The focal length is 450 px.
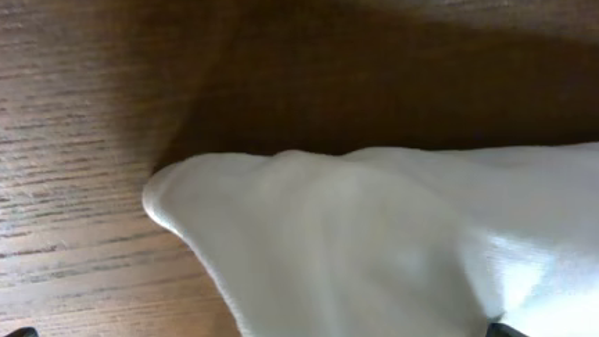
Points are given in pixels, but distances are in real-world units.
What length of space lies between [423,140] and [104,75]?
0.08m

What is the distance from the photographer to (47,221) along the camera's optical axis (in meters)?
0.11

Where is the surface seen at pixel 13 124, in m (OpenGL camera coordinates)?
(-0.064, 0.010, -0.097)

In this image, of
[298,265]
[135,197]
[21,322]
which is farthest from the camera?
[21,322]

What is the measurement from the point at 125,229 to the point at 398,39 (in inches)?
3.35

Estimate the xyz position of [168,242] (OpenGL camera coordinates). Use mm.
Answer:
(-38, -21, -126)

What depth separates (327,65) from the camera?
0.10 meters

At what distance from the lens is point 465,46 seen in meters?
0.11

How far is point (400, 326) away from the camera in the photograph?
0.10m

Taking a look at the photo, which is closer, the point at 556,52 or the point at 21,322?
the point at 556,52

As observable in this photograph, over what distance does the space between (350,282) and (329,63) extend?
48 millimetres

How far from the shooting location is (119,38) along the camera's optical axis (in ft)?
0.30

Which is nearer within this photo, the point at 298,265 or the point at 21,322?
the point at 298,265

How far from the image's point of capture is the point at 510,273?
100 mm

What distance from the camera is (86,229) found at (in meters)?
0.12

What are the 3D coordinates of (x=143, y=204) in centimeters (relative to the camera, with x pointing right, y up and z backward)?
(-3.8, -0.9, -10.7)

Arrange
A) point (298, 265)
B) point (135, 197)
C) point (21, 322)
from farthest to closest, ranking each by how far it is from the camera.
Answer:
point (21, 322) → point (135, 197) → point (298, 265)

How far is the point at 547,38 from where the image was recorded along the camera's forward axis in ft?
0.36

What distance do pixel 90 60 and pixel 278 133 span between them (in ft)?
0.15

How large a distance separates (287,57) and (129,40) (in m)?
0.03

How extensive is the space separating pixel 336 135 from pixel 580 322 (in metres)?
0.07

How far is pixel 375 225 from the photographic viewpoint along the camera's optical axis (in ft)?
0.32
